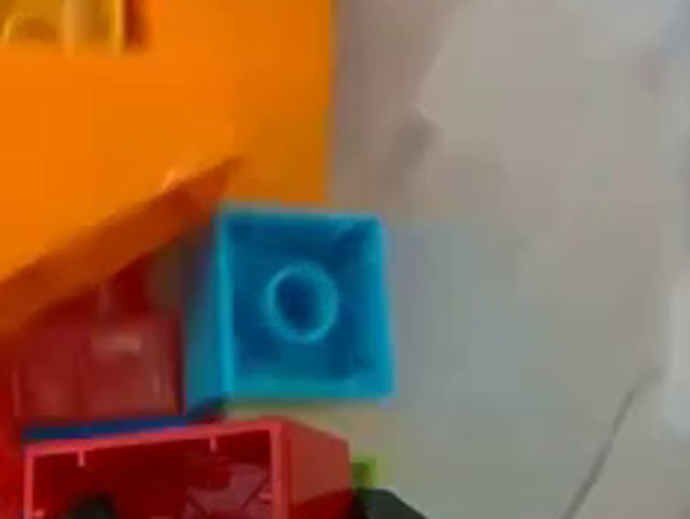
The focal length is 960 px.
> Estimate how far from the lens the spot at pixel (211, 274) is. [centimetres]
around 16.2 cm
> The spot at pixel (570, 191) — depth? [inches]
around 10.0 in
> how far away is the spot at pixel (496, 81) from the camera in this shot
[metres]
around 0.248 m
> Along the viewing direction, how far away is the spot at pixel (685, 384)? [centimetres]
around 26.0 cm
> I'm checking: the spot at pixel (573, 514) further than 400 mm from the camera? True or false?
false
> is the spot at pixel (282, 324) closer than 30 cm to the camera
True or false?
true
